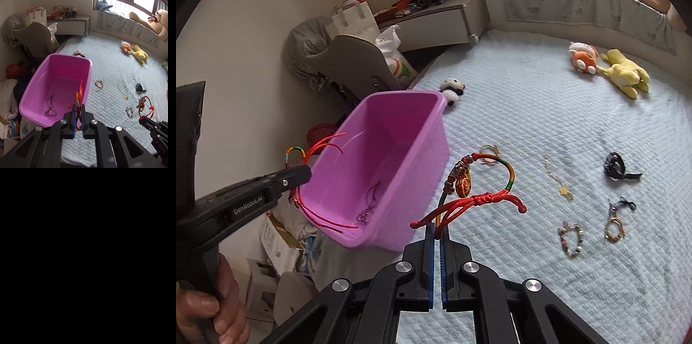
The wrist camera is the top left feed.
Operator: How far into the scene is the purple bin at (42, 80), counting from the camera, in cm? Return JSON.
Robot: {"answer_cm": 38.0}
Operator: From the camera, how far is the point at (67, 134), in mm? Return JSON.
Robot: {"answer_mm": 63}
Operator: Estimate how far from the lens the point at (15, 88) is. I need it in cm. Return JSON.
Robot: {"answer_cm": 54.0}
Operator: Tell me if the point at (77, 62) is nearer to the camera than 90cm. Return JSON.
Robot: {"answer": true}
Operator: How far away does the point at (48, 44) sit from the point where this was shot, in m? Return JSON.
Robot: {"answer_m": 0.641}
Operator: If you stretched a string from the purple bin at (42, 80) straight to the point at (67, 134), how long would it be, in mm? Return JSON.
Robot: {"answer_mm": 384}
